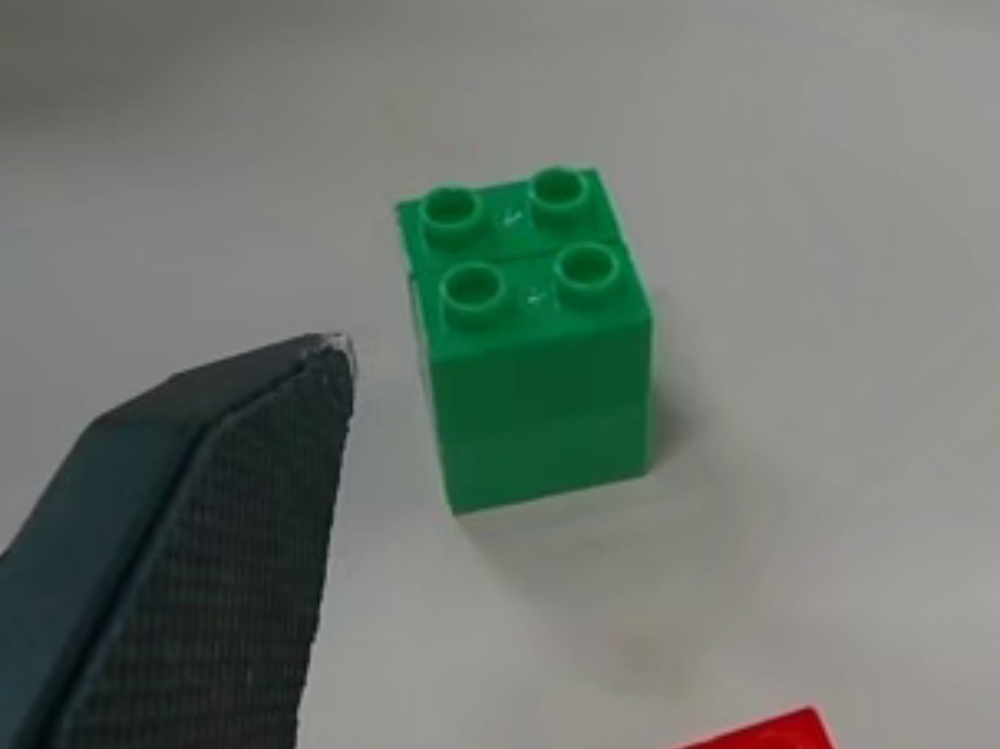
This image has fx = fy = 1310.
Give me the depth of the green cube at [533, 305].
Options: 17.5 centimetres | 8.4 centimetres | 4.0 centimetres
17.5 centimetres

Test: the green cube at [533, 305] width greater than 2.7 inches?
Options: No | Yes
No

